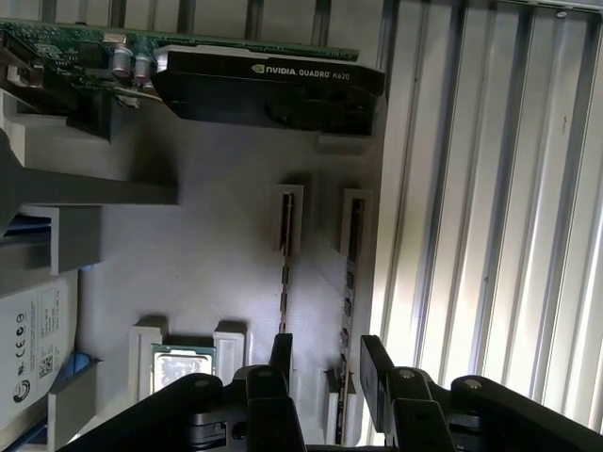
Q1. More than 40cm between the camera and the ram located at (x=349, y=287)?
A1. No

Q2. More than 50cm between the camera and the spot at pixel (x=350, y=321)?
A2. No

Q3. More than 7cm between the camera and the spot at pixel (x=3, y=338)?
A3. Yes

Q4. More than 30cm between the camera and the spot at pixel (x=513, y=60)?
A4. No

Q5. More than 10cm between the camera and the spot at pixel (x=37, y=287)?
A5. Yes

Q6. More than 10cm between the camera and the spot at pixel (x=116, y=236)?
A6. Yes

